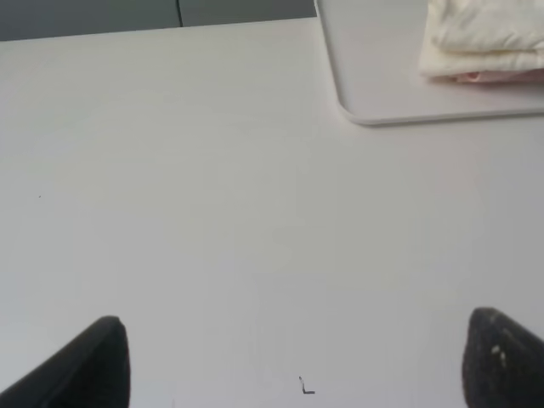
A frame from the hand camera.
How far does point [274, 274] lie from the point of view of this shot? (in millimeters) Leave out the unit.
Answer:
433
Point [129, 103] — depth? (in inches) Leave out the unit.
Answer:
22.3
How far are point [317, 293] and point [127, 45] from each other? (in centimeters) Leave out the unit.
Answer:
39.8
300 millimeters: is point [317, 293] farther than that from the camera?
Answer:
Yep.
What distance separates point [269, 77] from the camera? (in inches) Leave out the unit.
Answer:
23.4
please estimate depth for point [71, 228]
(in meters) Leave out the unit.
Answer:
0.463
